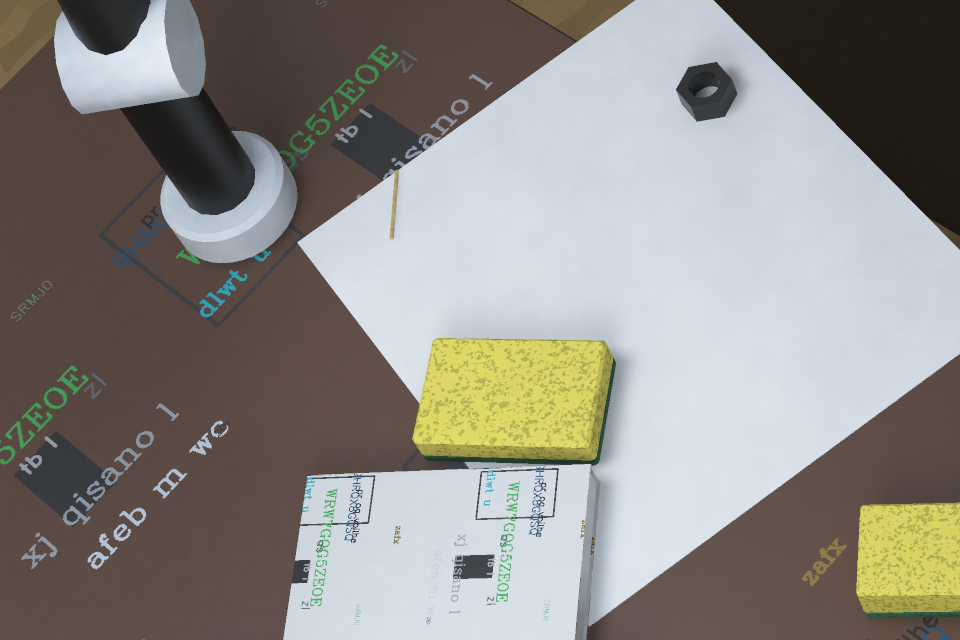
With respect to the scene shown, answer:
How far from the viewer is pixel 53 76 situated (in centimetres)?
186.9

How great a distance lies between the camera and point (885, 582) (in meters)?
1.45

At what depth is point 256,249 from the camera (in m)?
1.73

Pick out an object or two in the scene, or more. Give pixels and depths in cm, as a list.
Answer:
- nut (704, 80): 169.2 cm

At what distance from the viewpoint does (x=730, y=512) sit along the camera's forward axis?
5.052 ft

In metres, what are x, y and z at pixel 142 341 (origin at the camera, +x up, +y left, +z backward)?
(-0.014, 0.223, -1.728)

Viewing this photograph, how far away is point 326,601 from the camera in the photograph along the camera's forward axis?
1.56 meters

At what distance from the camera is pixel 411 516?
1.57 m

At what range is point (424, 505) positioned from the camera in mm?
1573

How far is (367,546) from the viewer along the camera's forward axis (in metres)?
1.57

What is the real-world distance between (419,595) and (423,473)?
8.1 centimetres

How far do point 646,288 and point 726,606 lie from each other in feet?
0.74

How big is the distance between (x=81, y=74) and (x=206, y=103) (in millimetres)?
98

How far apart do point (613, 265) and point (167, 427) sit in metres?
0.31

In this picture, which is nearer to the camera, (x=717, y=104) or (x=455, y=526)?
(x=455, y=526)

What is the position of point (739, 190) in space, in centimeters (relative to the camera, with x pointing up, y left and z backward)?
(8.2, -16.4, -165.1)
